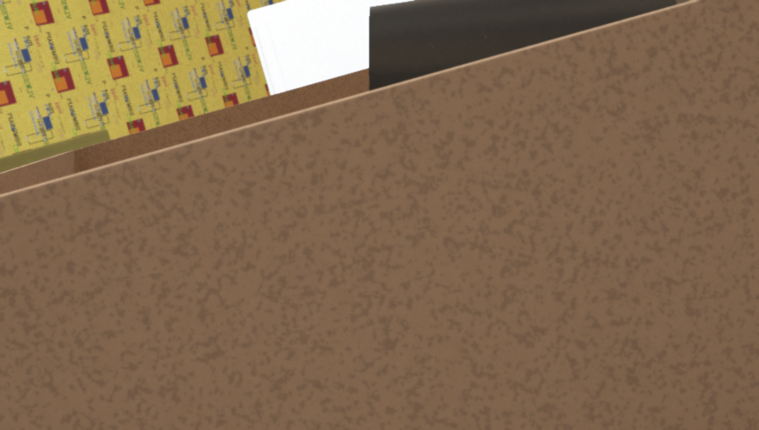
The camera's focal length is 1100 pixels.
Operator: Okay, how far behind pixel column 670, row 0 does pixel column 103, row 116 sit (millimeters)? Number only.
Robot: 3627
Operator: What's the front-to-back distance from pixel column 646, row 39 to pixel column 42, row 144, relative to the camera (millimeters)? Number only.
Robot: 3661
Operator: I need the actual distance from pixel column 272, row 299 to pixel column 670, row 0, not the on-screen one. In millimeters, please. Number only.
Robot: 261
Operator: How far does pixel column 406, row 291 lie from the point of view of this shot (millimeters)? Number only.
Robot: 127
